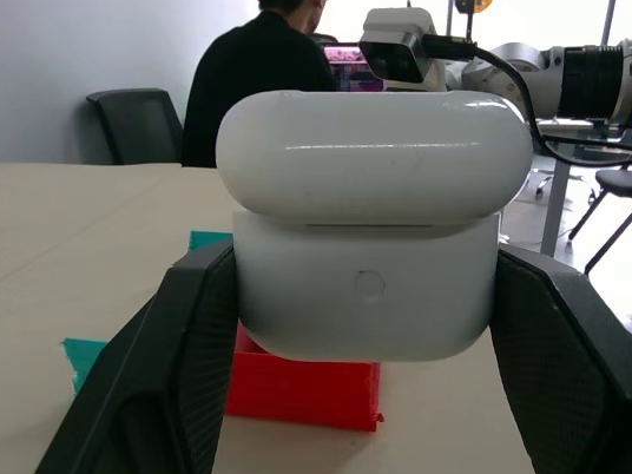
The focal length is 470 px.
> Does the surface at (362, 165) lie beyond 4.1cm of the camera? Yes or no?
Yes.
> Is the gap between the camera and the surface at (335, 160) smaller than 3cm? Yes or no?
No.
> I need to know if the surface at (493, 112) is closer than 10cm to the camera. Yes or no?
Yes.
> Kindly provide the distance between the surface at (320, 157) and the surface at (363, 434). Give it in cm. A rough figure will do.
18cm.
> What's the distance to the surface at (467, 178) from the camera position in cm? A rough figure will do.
7cm.
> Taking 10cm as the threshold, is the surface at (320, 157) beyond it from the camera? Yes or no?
No.
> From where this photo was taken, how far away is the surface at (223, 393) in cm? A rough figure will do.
8cm.
